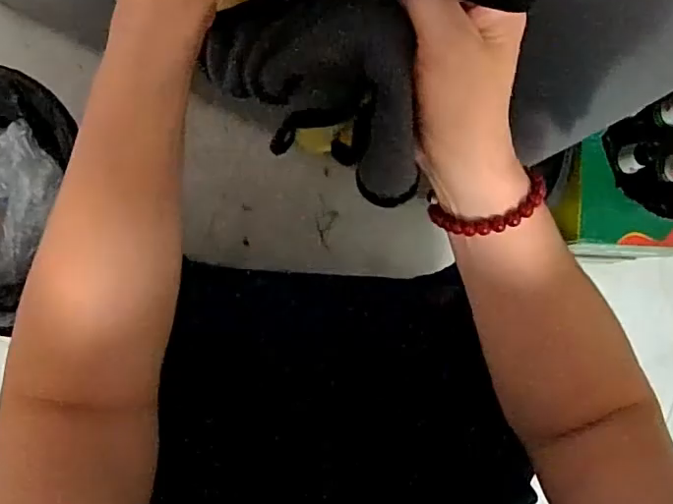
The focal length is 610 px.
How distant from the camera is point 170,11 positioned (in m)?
0.227

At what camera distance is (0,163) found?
1.819 ft

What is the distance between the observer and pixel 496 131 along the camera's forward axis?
275mm

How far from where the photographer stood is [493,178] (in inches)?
11.21

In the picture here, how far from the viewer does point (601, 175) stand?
0.605m

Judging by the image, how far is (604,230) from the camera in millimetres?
612

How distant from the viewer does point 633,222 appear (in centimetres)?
61.5

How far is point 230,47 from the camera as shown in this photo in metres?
0.306
